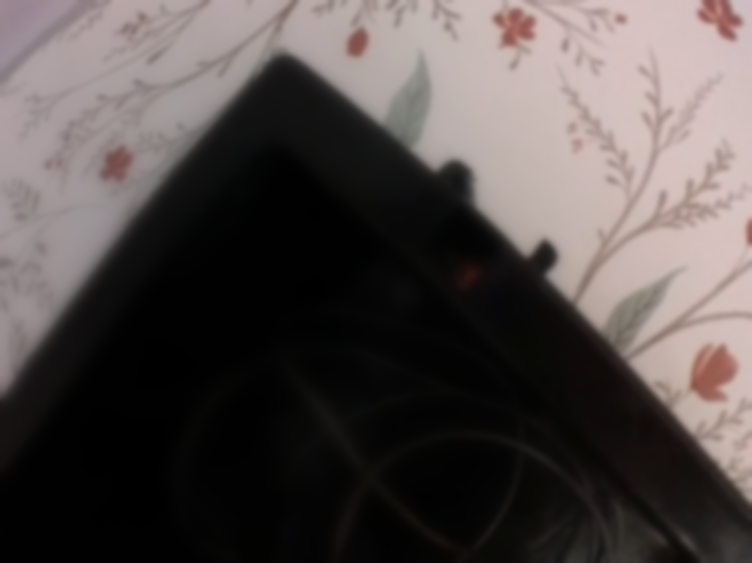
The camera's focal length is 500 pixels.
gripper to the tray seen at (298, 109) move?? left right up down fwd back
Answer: Left by 0.3 centimetres; up by 7.7 centimetres; back by 0.1 centimetres
